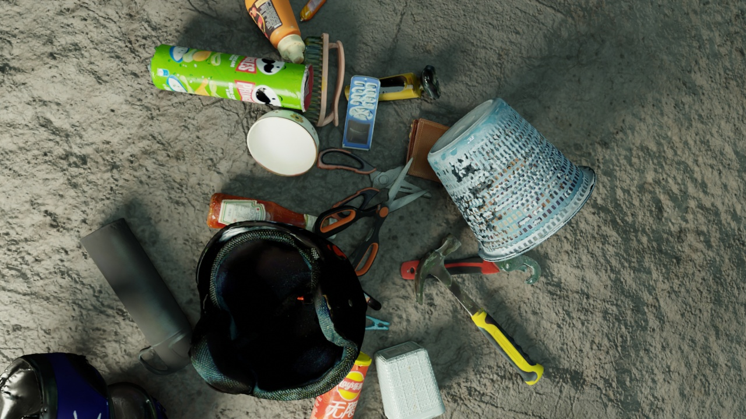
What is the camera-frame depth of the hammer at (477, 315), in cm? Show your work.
Edge pixels: (441, 244), (534, 384)
Real size parallel to the image plane ≈ 29.9 cm
Size in pixels = √((534 − 441)² + (384 − 244)²) = 168 px
Focal length ≈ 530 px
Distance = focal length × real size ÷ size in pixels = 530 × 29.9 ÷ 168 = 94.3 cm
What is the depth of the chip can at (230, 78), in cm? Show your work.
Edge pixels: (149, 64), (312, 89)
Real size parallel to the image plane ≈ 25.1 cm
Size in pixels = √((312 − 149)² + (89 − 64)²) = 165 px
Distance = focal length × real size ÷ size in pixels = 530 × 25.1 ÷ 165 = 80.6 cm
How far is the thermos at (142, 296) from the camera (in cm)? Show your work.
Edge pixels: (106, 225), (179, 370)
Real size parallel to the image plane ≈ 24.6 cm
Size in pixels = √((179 − 106)² + (370 − 225)²) = 162 px
Distance = focal length × real size ÷ size in pixels = 530 × 24.6 ÷ 162 = 80.5 cm
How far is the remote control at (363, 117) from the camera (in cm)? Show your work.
Edge pixels: (365, 75), (353, 149)
Real size parallel to the image plane ≈ 12.4 cm
Size in pixels = √((365 − 353)² + (149 − 75)²) = 75 px
Distance = focal length × real size ÷ size in pixels = 530 × 12.4 ÷ 75 = 87.6 cm
